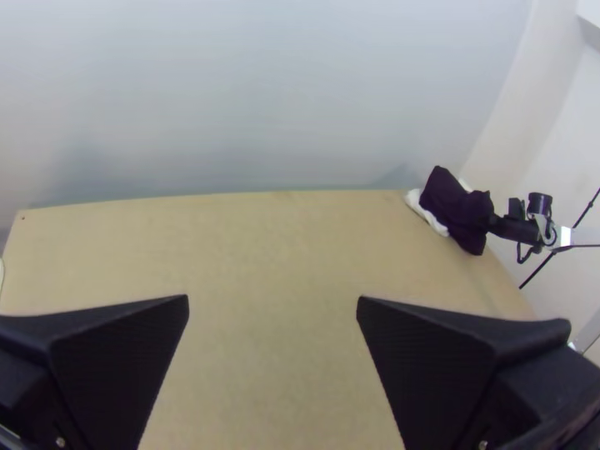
Please identify which of pixel (494, 222) and pixel (264, 340) is nearest the camera. pixel (264, 340)
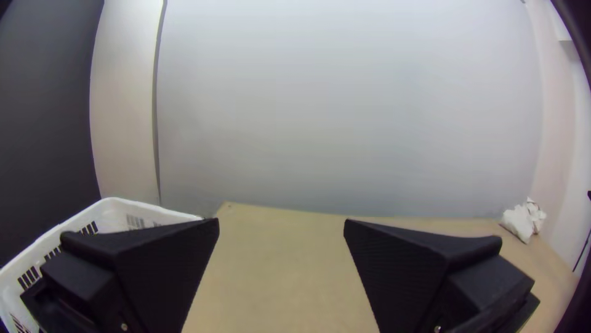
Please identify which of pixel (289, 311) and pixel (229, 148) is nearest the camera. pixel (289, 311)
